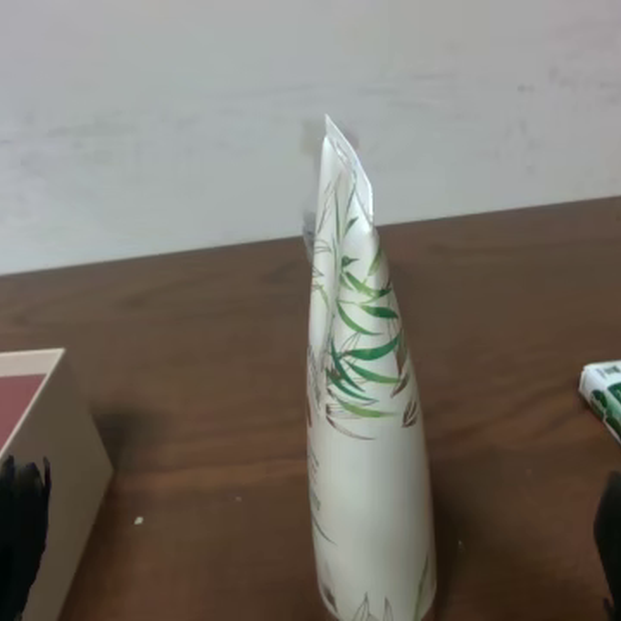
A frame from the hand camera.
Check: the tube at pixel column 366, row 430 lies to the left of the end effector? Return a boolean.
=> False
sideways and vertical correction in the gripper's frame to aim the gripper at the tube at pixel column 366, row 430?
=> Right: 1.4 centimeters / down: 3.5 centimeters
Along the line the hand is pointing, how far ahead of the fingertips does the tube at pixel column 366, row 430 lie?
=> ~6.9 centimeters
